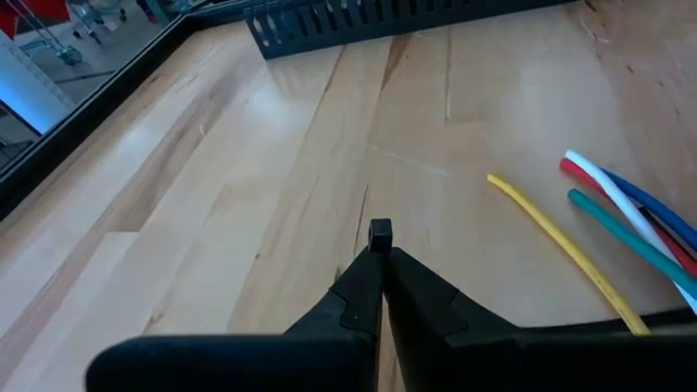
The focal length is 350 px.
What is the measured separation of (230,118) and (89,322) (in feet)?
0.591

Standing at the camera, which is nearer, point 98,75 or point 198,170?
point 198,170

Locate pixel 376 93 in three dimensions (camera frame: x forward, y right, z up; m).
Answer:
(0.268, 0.019, 0.081)

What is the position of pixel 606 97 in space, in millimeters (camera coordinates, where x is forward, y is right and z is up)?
(202, 147, 59)

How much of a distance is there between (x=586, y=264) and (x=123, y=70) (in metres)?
0.480

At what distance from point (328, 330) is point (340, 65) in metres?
0.291

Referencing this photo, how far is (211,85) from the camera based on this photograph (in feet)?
1.166

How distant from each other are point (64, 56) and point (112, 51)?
630 mm

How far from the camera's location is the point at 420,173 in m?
0.201

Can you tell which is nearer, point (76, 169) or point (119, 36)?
point (76, 169)

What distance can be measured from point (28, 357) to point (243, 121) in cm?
20.0

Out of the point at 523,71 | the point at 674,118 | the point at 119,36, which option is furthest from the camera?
the point at 119,36

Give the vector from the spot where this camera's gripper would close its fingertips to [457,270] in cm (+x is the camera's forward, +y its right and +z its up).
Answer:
(4.7, 3.7, -1.2)

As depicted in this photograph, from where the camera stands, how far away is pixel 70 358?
17.9cm

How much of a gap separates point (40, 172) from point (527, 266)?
39.5cm

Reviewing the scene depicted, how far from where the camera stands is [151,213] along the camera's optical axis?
0.790ft

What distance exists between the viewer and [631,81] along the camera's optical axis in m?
0.206

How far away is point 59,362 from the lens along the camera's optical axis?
0.180 metres

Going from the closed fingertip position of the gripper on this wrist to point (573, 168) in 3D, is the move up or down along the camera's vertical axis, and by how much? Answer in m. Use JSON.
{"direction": "up", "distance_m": 0.034}

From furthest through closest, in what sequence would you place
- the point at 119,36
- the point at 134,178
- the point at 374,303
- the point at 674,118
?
the point at 119,36
the point at 134,178
the point at 674,118
the point at 374,303

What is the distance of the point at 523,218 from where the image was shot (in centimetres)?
16.5

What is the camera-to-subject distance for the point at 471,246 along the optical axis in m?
0.162

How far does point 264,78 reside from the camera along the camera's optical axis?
33.4 centimetres

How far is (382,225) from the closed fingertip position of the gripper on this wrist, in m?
0.011

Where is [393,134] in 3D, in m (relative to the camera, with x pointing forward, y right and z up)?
(0.230, 0.027, 0.042)

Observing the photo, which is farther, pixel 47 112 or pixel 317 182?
pixel 47 112

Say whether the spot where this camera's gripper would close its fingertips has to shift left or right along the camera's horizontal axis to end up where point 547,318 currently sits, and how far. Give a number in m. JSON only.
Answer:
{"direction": "right", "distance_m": 0.065}
